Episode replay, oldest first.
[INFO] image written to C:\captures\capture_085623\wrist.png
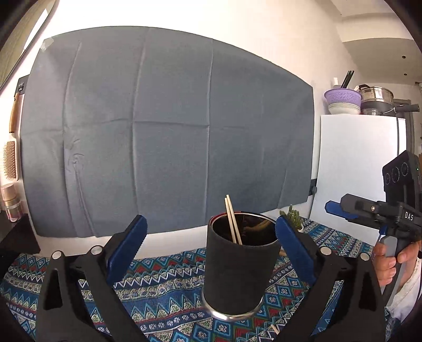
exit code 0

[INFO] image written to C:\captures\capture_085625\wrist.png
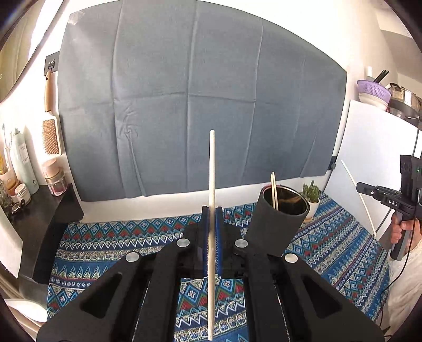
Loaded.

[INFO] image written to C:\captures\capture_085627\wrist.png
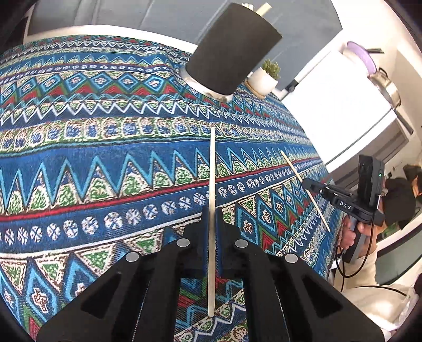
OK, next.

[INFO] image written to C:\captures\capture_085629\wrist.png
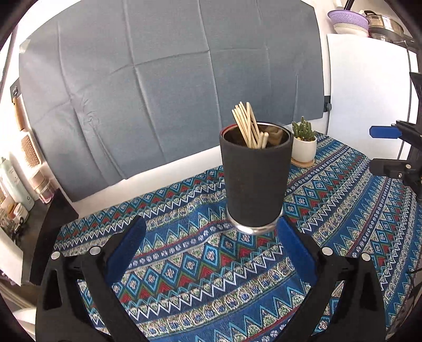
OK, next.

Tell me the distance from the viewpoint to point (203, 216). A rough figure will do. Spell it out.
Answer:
Three hundred two millimetres.
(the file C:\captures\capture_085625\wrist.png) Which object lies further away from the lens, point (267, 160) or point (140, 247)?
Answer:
Point (267, 160).
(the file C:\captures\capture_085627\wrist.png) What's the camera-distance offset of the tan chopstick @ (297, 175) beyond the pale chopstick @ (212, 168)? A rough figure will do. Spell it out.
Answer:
One hundred twenty-one millimetres.
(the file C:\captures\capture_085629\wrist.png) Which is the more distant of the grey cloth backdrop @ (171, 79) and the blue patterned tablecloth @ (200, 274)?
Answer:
The grey cloth backdrop.
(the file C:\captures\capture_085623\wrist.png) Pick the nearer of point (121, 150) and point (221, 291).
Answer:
Point (221, 291).
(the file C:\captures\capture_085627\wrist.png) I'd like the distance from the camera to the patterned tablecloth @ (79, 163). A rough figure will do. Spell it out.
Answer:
Ninety-one millimetres.
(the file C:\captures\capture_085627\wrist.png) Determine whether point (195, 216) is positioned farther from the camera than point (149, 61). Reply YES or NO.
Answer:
NO.
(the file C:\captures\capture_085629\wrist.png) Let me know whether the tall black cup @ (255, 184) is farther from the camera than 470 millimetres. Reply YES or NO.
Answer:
NO.
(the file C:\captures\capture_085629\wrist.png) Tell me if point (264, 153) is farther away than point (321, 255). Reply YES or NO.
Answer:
YES.
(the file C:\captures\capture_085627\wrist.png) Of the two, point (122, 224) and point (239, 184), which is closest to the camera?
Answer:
Point (122, 224).
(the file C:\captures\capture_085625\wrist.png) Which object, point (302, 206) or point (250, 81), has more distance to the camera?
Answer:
Point (250, 81).
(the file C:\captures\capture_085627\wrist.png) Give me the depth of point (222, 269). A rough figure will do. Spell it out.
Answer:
Sixty-six millimetres.
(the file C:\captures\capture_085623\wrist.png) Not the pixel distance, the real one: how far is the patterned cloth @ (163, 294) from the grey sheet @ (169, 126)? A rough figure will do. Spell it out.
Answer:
Three hundred seventy-nine millimetres.
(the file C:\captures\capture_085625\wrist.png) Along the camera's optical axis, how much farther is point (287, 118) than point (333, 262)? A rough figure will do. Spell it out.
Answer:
Two hundred twenty-one millimetres.
